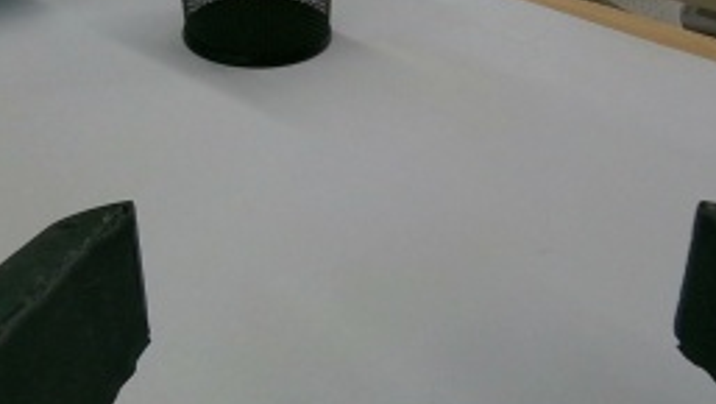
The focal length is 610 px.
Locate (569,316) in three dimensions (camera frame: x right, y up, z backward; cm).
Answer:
(6.8, -3.7, -19.5)

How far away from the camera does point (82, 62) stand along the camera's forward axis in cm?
30.3

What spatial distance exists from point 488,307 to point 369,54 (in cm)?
18.2

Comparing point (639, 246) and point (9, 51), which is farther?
point (9, 51)

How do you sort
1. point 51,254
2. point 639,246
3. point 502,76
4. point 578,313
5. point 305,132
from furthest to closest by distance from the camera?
point 502,76 → point 305,132 → point 639,246 → point 578,313 → point 51,254

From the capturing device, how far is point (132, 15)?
0.35 meters

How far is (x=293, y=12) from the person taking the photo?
300 mm

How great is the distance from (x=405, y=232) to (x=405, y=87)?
0.11 metres

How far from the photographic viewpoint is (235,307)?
189 mm

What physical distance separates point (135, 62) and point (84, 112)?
1.99 inches

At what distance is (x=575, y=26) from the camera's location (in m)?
0.38

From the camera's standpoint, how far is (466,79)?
31.6 cm

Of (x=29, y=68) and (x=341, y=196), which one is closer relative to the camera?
(x=341, y=196)

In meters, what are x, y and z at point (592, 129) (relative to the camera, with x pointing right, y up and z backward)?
(0.110, 0.034, -0.284)

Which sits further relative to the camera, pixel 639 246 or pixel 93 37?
pixel 93 37

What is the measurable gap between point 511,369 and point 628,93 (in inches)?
7.84

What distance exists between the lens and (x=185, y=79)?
0.974 feet

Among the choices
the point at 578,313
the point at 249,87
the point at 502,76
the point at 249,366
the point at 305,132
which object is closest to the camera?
the point at 249,366

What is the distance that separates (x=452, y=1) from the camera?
400 mm

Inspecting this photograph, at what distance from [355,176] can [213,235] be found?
0.207 ft

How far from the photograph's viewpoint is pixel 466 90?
30.7cm

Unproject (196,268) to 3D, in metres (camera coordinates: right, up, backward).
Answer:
(-0.053, -0.022, -0.201)
